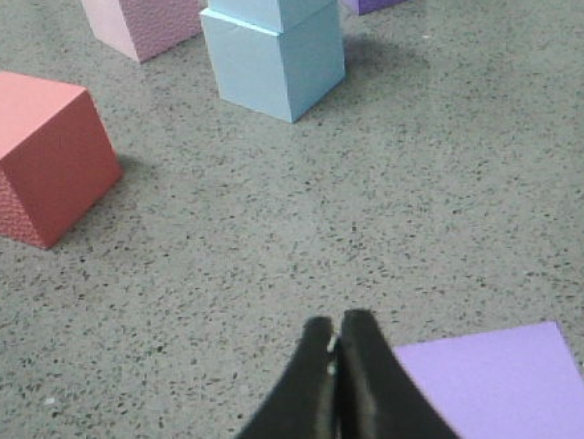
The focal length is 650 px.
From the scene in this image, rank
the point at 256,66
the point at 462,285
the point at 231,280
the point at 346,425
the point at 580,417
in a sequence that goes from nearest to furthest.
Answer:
the point at 346,425 → the point at 580,417 → the point at 462,285 → the point at 231,280 → the point at 256,66

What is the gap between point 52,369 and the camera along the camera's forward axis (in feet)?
0.97

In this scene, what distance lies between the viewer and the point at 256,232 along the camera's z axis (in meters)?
0.34

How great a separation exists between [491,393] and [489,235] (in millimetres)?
134

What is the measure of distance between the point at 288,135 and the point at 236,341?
0.14 metres

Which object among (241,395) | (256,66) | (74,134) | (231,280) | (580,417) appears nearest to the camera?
(580,417)

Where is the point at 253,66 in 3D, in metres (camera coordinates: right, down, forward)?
(-0.023, -0.090, 0.385)

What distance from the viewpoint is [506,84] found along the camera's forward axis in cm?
39.9

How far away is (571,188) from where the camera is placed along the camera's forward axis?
32.8 centimetres

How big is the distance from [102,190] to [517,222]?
0.734 ft

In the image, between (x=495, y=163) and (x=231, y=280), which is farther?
(x=495, y=163)

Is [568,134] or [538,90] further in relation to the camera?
[538,90]

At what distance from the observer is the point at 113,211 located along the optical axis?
36.3cm

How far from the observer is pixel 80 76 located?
470 mm

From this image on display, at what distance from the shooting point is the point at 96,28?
0.50m

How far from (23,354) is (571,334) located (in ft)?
0.78

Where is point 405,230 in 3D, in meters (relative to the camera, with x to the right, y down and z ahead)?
(0.057, 0.005, 0.324)

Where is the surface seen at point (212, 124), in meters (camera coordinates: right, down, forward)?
(-0.049, -0.060, 0.409)

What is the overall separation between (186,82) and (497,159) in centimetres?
21.7

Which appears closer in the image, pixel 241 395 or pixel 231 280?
pixel 241 395

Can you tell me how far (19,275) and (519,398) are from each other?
25.1 cm

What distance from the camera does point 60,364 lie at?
0.30 metres

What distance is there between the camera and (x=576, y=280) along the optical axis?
0.29 metres
